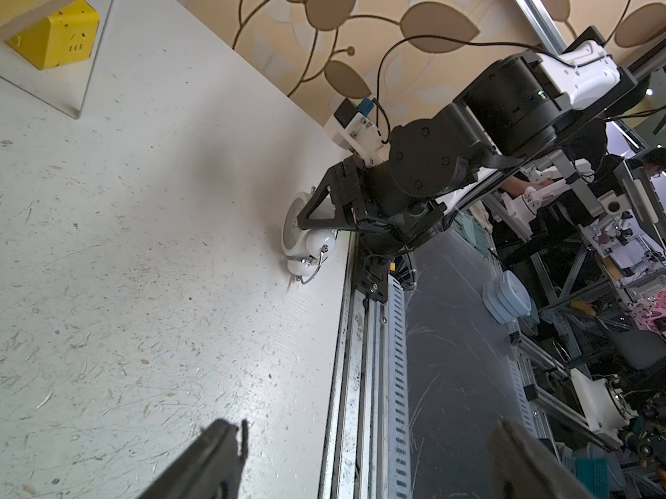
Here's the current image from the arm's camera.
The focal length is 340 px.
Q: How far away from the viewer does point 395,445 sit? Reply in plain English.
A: It's roughly 0.412 m from the lens.
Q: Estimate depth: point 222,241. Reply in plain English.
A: Its depth is about 0.414 m.
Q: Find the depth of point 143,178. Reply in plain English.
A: Estimated at 0.390 m.
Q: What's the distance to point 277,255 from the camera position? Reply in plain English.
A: That's 0.457 m.
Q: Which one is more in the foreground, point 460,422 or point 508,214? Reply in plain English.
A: Closer: point 460,422
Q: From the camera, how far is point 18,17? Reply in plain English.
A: 0.201 m from the camera.
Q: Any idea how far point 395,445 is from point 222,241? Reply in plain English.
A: Looks like 0.312 m.
